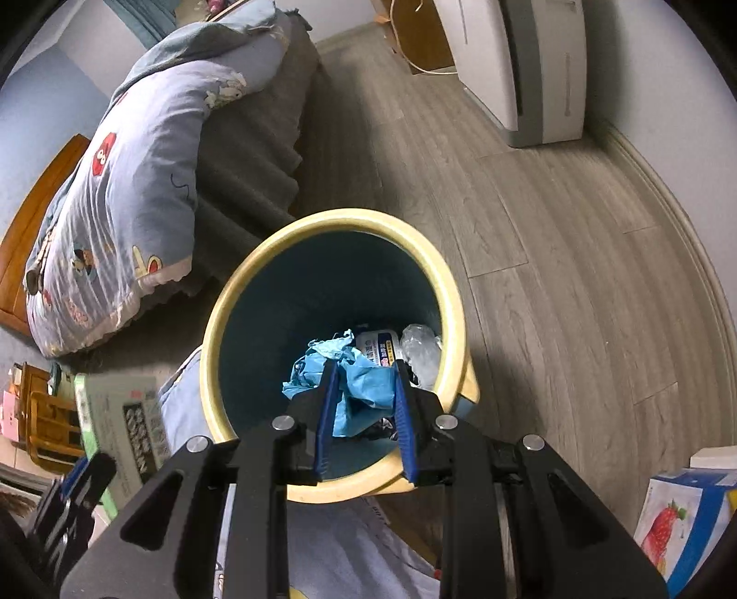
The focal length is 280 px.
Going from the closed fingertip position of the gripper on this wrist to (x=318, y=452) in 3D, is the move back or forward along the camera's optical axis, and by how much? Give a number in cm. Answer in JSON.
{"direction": "back", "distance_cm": 6.0}

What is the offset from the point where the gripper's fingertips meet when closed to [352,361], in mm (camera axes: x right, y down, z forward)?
(-7, -9, 2)

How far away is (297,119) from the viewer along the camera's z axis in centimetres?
69.5

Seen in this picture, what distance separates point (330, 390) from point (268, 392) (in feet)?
0.845

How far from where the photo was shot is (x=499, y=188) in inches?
20.41

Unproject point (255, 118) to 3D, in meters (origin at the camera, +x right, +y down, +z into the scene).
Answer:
(-0.223, -0.376, 0.461)

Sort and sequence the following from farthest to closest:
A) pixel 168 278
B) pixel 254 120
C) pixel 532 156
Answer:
pixel 532 156
pixel 254 120
pixel 168 278

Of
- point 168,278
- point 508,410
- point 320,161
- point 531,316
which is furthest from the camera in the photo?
point 320,161

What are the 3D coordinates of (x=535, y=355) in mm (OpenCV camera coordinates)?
(265, 83, 377)

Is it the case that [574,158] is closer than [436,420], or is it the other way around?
[436,420]

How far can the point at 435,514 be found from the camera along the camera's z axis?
333 mm

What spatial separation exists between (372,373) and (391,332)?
0.950ft

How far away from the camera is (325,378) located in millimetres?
106

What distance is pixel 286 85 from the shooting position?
2.176 feet

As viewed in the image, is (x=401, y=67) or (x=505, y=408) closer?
(x=505, y=408)

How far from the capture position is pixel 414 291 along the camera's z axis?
0.304 metres

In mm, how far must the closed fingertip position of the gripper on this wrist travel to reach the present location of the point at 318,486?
108

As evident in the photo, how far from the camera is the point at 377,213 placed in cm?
24.6

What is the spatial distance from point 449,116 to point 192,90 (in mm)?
703

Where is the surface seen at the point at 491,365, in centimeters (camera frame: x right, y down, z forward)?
(19.6, 9.7, 40.0)

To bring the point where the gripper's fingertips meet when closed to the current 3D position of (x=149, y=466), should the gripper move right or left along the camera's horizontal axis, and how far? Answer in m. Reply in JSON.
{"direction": "left", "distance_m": 0.150}

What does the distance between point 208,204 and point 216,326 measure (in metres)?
0.193

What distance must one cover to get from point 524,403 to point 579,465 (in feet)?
0.478

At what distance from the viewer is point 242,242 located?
40.4 centimetres

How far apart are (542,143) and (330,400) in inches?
29.37

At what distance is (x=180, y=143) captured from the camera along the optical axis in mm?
225

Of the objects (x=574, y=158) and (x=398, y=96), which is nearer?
(x=574, y=158)
